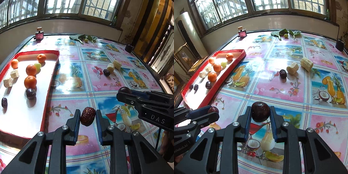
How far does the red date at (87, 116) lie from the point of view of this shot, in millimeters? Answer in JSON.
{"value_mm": 112}
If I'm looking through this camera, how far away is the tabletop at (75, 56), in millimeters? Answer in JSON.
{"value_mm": 328}
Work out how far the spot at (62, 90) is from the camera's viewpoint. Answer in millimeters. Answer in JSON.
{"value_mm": 209}
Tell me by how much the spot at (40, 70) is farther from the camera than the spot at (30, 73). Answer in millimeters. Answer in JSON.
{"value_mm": 40}
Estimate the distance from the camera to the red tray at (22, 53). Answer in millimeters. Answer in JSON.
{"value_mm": 248}
